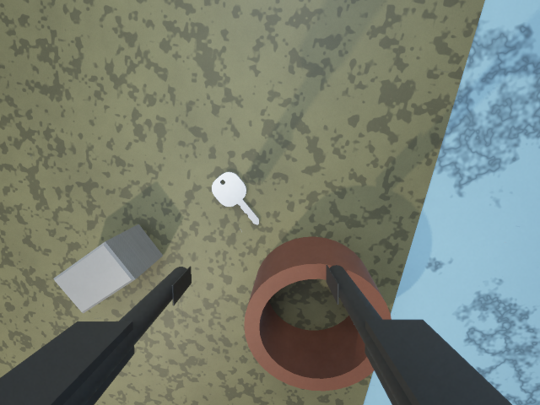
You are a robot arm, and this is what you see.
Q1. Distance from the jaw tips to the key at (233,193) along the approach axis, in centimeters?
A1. ~4.9 cm

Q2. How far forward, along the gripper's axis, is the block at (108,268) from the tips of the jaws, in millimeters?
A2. ~22 mm

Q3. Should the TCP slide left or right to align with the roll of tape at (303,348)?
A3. right

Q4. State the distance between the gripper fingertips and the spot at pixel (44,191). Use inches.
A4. ~8.0 in

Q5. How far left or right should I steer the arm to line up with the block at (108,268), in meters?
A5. 0.106 m left

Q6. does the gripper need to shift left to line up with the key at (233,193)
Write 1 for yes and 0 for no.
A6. 1

